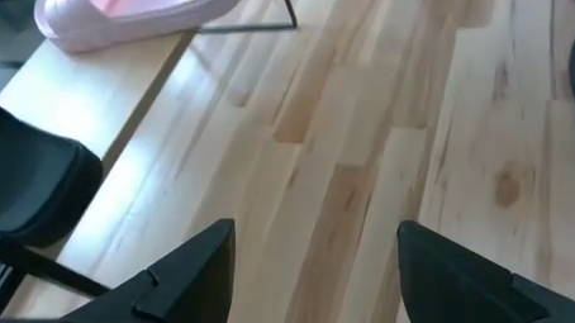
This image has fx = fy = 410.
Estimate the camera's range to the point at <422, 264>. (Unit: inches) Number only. 3.4
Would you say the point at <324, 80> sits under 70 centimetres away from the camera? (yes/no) yes
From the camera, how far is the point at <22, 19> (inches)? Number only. 121.4
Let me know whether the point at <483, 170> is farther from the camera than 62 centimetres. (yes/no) no
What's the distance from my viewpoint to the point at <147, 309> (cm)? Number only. 6.1
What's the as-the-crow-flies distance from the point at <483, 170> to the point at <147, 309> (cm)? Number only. 35.3
